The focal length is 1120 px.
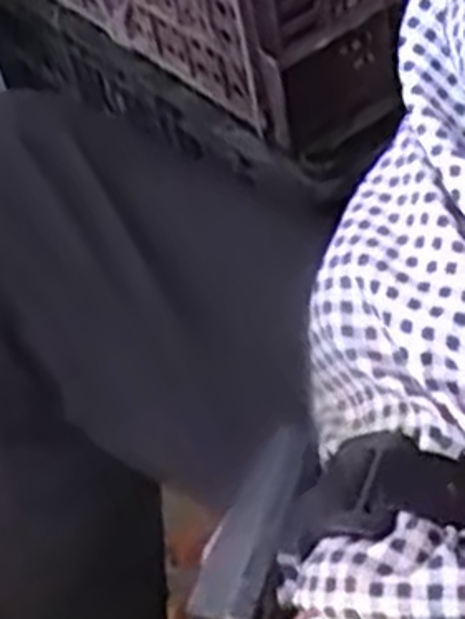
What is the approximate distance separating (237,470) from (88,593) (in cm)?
9.8

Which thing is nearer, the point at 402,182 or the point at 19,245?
the point at 402,182

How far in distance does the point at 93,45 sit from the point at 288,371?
397 mm

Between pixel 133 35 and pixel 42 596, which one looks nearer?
pixel 42 596

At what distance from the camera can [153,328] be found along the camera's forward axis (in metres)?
0.522

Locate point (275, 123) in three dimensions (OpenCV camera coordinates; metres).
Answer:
(0.027, -0.116, 0.692)

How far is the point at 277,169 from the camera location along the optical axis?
69.4cm

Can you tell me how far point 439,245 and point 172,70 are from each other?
47.2 cm

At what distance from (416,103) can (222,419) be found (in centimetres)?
22.1

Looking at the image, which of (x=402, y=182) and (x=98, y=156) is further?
(x=98, y=156)

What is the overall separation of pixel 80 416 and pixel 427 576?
0.245 meters

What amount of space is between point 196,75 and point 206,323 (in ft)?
0.885

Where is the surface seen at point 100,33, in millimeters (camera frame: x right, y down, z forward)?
(-102, -211, 850)

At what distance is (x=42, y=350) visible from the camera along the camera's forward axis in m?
0.499

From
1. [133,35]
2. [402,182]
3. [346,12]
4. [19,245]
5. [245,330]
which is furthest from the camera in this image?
[133,35]

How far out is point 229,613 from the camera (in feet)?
1.171

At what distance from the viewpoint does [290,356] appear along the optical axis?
22.06 inches

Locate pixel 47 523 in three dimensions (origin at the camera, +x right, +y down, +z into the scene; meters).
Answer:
(-0.087, 0.100, 0.558)

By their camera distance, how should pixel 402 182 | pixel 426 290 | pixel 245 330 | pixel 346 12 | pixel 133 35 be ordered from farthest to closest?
1. pixel 133 35
2. pixel 346 12
3. pixel 245 330
4. pixel 402 182
5. pixel 426 290

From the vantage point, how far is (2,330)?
1.613 ft

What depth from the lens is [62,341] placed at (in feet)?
1.647

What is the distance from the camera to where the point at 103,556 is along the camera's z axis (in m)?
0.573

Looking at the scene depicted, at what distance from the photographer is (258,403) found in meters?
0.555
